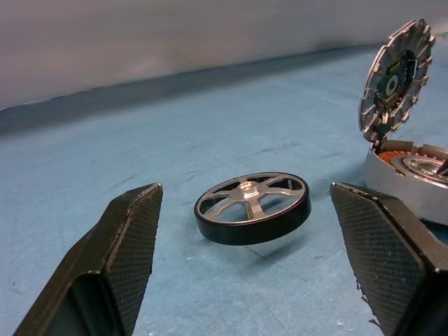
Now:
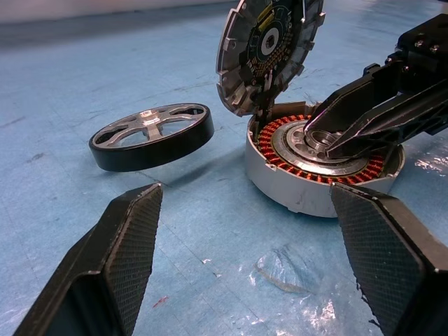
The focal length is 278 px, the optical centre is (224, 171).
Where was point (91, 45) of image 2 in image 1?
[186, 103]
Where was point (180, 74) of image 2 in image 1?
[267, 133]
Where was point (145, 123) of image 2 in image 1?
[245, 196]
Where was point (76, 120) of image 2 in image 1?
[177, 180]
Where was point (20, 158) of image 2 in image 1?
hidden
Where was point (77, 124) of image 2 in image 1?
[178, 184]
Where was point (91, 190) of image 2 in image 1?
[193, 255]
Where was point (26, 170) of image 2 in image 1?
hidden
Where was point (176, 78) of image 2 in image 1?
[264, 137]
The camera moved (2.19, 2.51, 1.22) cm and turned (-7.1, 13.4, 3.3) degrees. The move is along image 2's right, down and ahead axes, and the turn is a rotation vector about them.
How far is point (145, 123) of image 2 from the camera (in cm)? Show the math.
Same point in image 1: (245, 196)
Lens distortion: small
Without the rotation = (245, 196) rotated by (7.1, -13.4, -3.3) degrees = (180, 162)
Shift in y = 162 - 123 = 39 px
Pixels from centre = 162 - 171 = -9 px
Depth = (focal length * move down - pixels from centre * move ahead) / shift = (278 * 2.51 - (-9) * 1.22) / 39 = (697.78 - (-10.98)) / 39 = 708.76 / 39 = 18.2 cm
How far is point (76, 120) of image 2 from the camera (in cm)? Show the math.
Same point in image 1: (177, 180)
Lens distortion: small
Without the rotation = (177, 180) rotated by (7.1, -13.4, -3.3) degrees = (105, 150)
Shift in y = 150 - 120 = 30 px
Pixels from centre = 150 - 171 = -21 px
Depth = (focal length * move down - pixels from centre * move ahead) / shift = (278 * 2.51 - (-21) * 1.22) / 30 = (697.78 - (-25.62)) / 30 = 723.4 / 30 = 24.1 cm
